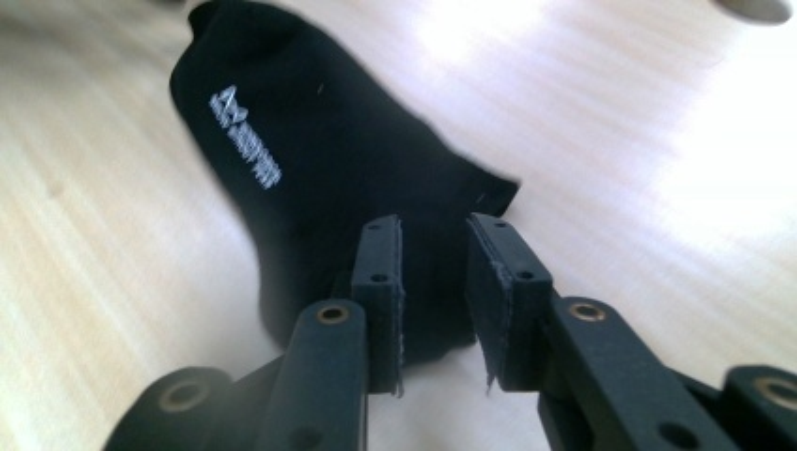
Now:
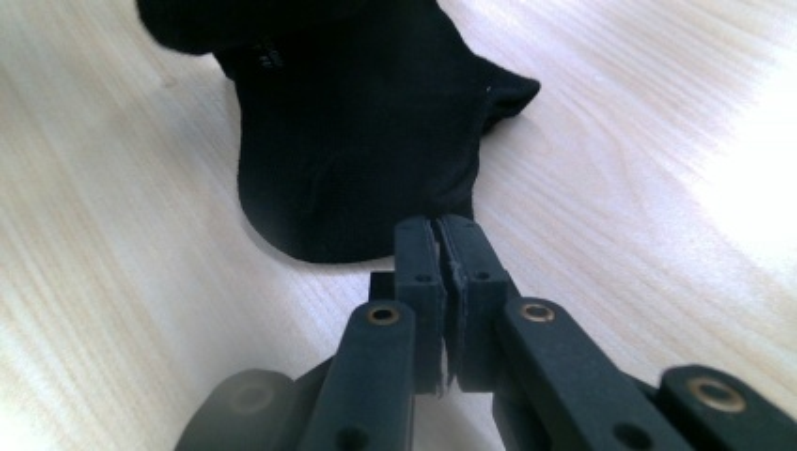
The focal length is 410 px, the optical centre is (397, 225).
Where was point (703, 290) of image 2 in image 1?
hidden
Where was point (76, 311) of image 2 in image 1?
out of view
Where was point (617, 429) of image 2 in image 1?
on the gripper
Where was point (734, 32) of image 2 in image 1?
[587, 102]
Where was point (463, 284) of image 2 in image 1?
on the gripper
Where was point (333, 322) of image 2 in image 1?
hidden
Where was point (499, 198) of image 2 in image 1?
hidden
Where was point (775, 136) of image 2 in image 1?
[618, 199]
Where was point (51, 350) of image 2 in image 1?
out of view
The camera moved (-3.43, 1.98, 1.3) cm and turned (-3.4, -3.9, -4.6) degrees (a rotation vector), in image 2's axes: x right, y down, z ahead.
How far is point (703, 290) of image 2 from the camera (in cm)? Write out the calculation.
Match in image 1: hidden, so can't triangulate
Depth by eye ~ 11.7 cm
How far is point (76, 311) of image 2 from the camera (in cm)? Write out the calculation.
Match in image 1: out of view, so can't triangulate
Depth by eye ~ 10.8 cm
